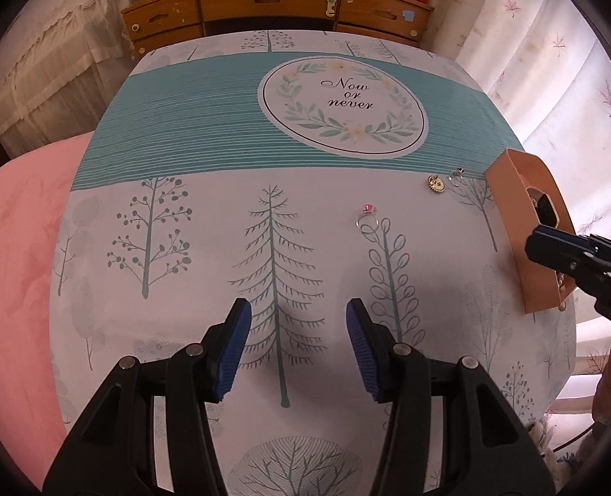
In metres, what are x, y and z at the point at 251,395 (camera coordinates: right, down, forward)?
(-0.035, 0.099, 0.136)

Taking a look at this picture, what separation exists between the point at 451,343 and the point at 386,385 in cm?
13.2

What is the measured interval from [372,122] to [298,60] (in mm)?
153

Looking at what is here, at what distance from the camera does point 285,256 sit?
168mm

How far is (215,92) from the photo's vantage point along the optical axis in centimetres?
22.1

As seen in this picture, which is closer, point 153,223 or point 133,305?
point 133,305

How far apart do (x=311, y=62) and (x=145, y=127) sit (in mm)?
230

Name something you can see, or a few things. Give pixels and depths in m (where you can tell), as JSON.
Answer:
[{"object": "white tablecloth", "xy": [212, 242], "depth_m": 0.166}, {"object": "pink-stoned ring", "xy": [369, 216]}, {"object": "gold charm", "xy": [436, 184], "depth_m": 0.199}, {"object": "wooden dresser", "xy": [275, 16]}]

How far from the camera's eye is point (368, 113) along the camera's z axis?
0.739ft

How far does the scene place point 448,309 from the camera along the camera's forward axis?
6.47 inches

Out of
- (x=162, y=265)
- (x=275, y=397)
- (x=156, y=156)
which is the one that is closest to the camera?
(x=275, y=397)

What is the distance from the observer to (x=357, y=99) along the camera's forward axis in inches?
9.16

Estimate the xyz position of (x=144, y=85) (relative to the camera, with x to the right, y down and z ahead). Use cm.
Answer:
(-23.3, -23.3, 22.7)

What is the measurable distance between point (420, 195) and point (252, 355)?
189 mm

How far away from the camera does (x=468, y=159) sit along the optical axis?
0.222 meters

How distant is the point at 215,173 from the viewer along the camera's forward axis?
0.185m

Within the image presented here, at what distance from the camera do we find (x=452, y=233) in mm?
186

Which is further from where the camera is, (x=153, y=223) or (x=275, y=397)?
(x=153, y=223)
